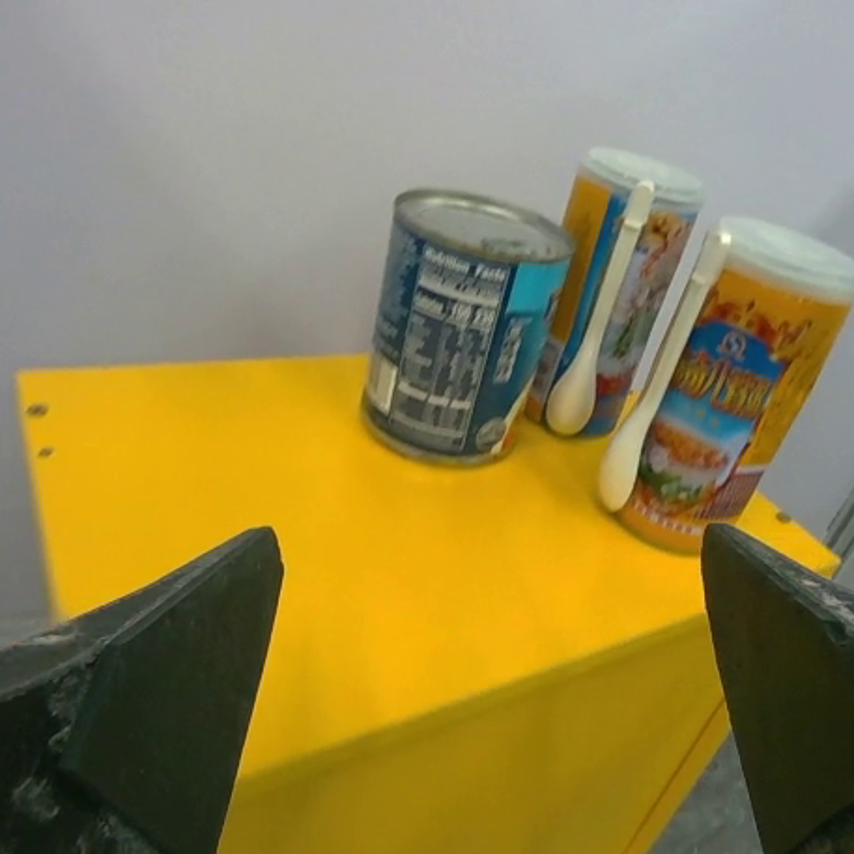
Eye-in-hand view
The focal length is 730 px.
Prompt: If the gripper visits the white lid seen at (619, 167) and then comes home, is the outward part of the trip rightward as seen from the wrist camera?
Response: yes

Prompt: If the image were cropped to keep only x < width / 2, would the tin seen at (776, 309) be cut out?
Response: yes

Prompt: Suppose a hand presses on the camera-view right side of the white lid and shoves it sideways; will the white lid go toward the gripper or away from the gripper?
Response: toward the gripper

